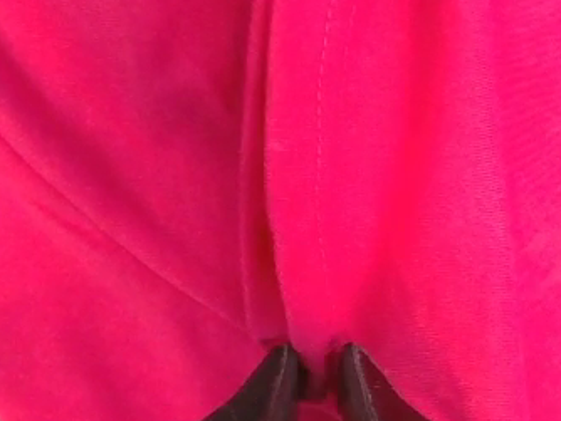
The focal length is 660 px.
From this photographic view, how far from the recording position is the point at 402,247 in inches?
5.93

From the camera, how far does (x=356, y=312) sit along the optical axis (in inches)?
6.11

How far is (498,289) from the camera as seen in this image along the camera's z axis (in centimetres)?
14.6

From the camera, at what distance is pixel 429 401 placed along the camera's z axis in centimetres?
15.3

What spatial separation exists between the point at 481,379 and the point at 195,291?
0.070m

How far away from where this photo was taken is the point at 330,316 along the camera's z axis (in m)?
0.152

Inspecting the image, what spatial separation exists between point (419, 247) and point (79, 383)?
8.9 centimetres

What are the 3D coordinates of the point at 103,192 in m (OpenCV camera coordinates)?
(-0.040, -0.004, 0.156)

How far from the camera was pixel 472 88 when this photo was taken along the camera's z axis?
14.8cm

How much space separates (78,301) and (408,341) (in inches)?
3.18

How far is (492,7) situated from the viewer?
6.04 inches

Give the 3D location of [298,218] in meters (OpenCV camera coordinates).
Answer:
(0.004, 0.002, 0.150)

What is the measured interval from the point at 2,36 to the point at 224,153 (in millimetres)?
54

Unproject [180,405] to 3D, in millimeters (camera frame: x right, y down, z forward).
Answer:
(-25, 49, 164)

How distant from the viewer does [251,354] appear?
0.161 m

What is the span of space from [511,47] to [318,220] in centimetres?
6.0

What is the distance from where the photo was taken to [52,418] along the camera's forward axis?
0.162 metres

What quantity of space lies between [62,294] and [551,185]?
121 millimetres
